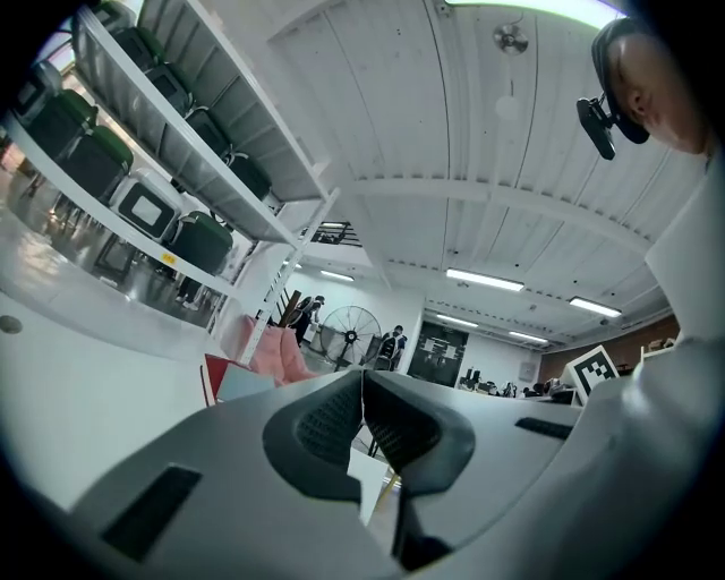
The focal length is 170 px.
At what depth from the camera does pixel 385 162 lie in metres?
1.836

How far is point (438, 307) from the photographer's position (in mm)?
5080

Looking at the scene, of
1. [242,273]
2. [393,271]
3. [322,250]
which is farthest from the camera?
[322,250]

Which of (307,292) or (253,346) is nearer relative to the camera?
(253,346)

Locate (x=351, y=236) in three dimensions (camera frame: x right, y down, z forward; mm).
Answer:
(-404, -1664, 5572)

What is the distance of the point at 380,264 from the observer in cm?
390.5

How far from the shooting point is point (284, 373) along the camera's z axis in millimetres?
1502

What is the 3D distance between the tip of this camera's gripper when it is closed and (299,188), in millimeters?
1456

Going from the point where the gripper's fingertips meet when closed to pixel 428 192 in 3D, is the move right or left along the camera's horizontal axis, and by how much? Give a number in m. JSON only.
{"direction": "right", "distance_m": 0.737}

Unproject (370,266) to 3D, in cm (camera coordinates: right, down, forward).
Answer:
(18.1, -49.8, 436.0)

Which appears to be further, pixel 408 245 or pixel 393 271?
pixel 393 271

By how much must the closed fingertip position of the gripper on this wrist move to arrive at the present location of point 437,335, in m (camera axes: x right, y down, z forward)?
(2.575, 1.688, 5.513)

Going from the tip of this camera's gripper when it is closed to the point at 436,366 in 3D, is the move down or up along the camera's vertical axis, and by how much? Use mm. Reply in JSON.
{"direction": "down", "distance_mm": 2659}

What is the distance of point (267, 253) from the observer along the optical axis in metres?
1.408

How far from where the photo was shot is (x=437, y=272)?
3.627 meters

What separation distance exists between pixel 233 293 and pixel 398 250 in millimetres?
3242

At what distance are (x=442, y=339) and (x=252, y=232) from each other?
6082 millimetres

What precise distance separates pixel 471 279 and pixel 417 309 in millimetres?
2254

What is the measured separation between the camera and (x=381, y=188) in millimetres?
2035

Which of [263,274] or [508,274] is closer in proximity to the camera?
[263,274]

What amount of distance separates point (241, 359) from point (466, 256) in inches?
132.04

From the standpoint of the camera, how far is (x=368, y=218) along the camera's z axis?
9.493 feet

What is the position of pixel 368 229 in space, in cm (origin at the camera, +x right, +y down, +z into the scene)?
(8.7, -102.8, 301.8)

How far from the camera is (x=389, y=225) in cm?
295.0

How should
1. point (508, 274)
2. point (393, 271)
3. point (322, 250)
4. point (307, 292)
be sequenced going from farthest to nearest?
point (307, 292)
point (322, 250)
point (393, 271)
point (508, 274)

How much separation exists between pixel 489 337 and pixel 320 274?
6395mm

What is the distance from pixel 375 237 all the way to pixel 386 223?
1.539ft
